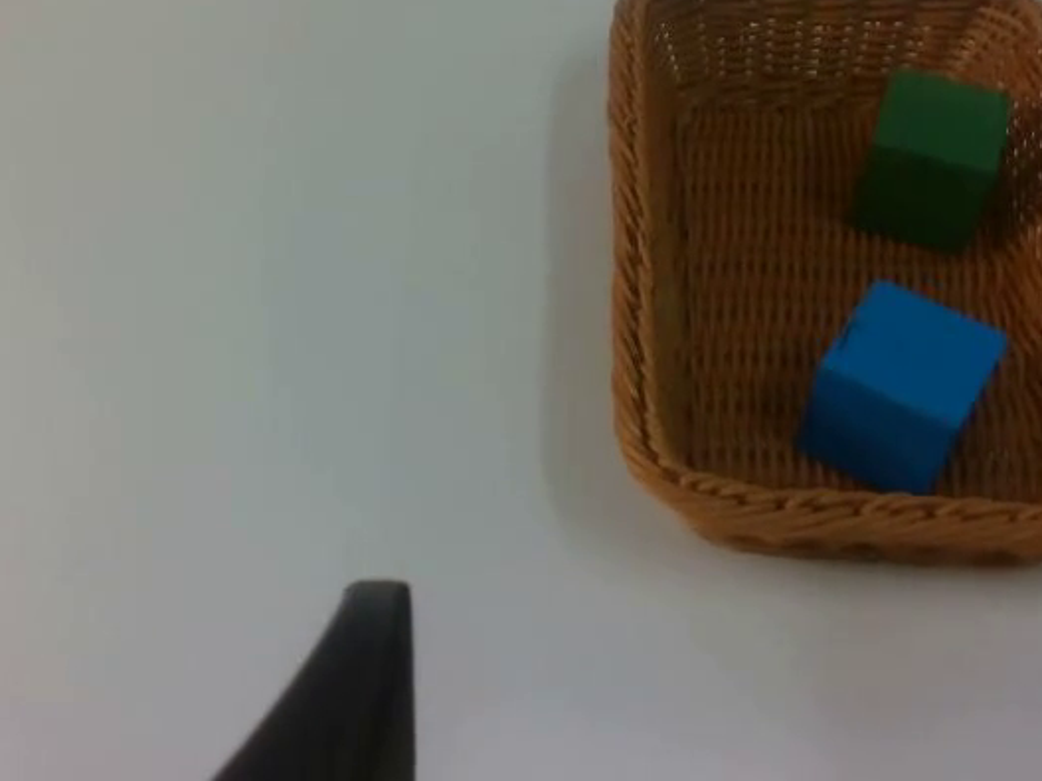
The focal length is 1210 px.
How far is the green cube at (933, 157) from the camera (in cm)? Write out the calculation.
True size ≈ 6.8 cm
Edge pixels: (910, 242), (955, 82)
Apparent size = √((955 − 910)² + (242 − 82)²) = 166 px
Distance from the camera = focal length × true size ÷ apparent size = 1210 × 6.8 ÷ 166 = 49.6 cm
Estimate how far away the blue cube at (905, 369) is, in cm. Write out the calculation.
True size ≈ 6.8 cm
Edge pixels: (853, 475), (938, 305)
Apparent size = √((938 − 853)² + (475 − 305)²) = 190 px
Distance from the camera = focal length × true size ÷ apparent size = 1210 × 6.8 ÷ 190 = 43.3 cm
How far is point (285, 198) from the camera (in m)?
0.560
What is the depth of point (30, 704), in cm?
40.7
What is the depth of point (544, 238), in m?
0.542
